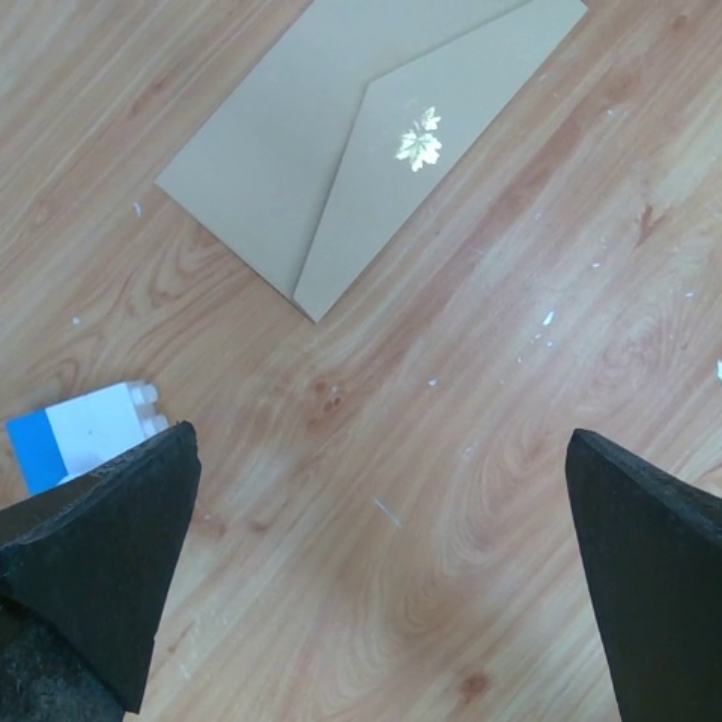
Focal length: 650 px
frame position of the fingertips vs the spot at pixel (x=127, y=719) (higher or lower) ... higher
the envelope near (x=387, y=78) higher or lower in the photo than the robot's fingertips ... higher
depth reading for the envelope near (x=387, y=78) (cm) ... 33
